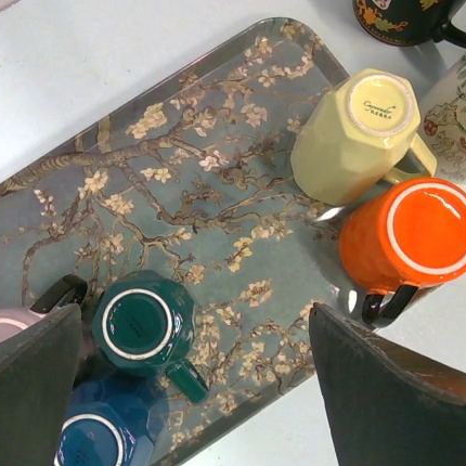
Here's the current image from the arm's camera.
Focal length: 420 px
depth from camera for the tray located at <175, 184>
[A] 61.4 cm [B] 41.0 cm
B
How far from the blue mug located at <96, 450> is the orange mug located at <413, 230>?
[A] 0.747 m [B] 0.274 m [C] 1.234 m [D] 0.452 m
B
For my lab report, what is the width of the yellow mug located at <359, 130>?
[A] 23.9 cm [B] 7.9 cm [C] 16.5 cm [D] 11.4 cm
D
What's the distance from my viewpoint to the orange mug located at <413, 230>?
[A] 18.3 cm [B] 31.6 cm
B
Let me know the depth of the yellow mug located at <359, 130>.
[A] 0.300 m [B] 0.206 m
A
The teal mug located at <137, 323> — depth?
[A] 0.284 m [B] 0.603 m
A
